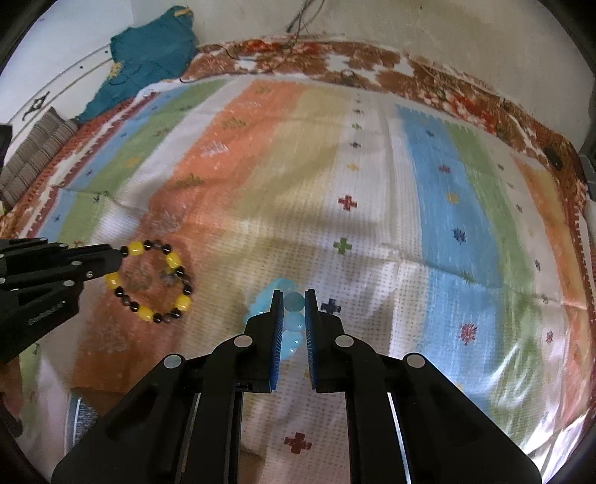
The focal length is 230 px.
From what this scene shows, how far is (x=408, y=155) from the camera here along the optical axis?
0.945 feet

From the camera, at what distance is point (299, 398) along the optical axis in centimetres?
14.2

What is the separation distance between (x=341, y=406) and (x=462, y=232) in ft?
0.744

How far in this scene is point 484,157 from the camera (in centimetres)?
32.2

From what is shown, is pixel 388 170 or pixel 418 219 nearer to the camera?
pixel 418 219

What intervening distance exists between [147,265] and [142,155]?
0.695 feet

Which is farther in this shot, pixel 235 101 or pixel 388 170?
pixel 235 101

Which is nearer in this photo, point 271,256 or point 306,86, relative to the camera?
point 271,256

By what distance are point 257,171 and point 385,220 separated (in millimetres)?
156

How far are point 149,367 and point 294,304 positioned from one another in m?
0.152

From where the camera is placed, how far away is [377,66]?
47.2cm

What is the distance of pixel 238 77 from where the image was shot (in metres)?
0.436

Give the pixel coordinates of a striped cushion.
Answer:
(34, 156)

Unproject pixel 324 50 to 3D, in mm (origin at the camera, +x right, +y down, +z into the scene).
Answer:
(84, -600, 520)

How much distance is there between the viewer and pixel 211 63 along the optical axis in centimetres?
51.5

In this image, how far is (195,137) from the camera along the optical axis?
0.303 m

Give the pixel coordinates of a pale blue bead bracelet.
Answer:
(292, 324)

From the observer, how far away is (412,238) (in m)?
0.212

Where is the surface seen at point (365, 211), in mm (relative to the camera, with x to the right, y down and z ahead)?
(70, -33, 229)
